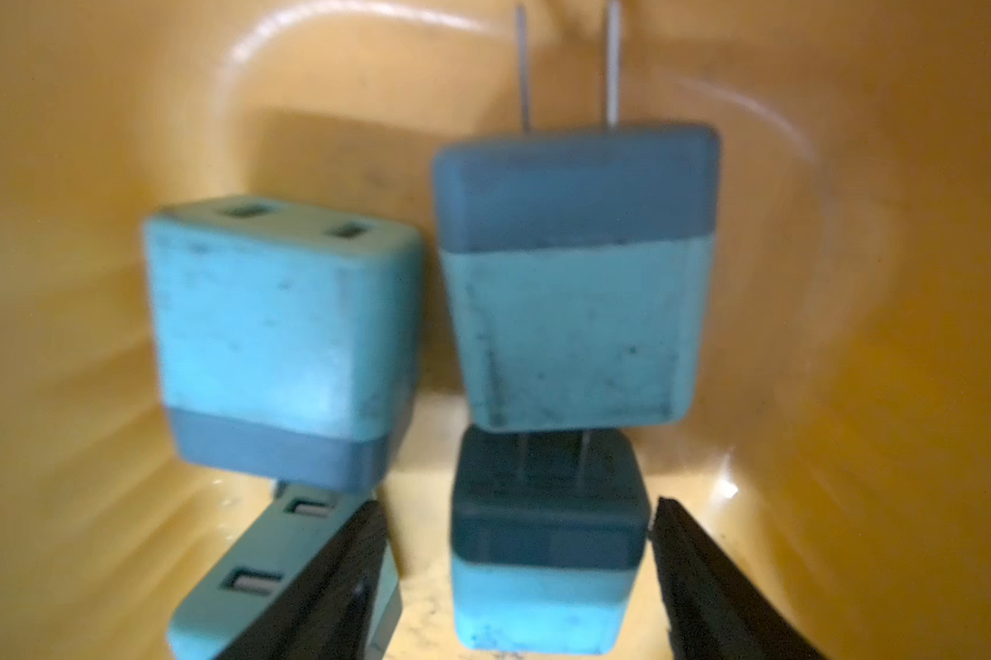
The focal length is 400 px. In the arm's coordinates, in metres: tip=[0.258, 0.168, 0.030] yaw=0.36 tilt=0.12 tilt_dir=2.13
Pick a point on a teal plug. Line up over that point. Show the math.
Teal plug: pixel (543, 564)
Where the gripper would land: (523, 530)
Gap right in the picture ≈ 0.004 m
Gap up in the picture ≈ 0.005 m, after correcting for the viewing angle (in raw pixels, the point is below the landing spot)
Picture right, in the arm's axes = (cos(yaw), sin(yaw)) = (cos(0.36), sin(0.36)) = (0.936, 0.352)
Picture up, in the arm's axes = (-sin(yaw), cos(yaw)) = (-0.352, 0.936)
Move = gap right × picture right + gap up × picture up = 0.004 × (0.936, 0.352) + 0.005 × (-0.352, 0.936) = (0.002, 0.006) m
Target = tip + move = (0.258, 0.168) + (0.002, 0.006) = (0.260, 0.174) m
Length of the move = √(0.002² + 0.006²) = 0.006 m
Already lined up (within 0.02 m)? 0.006 < 0.02, so yes
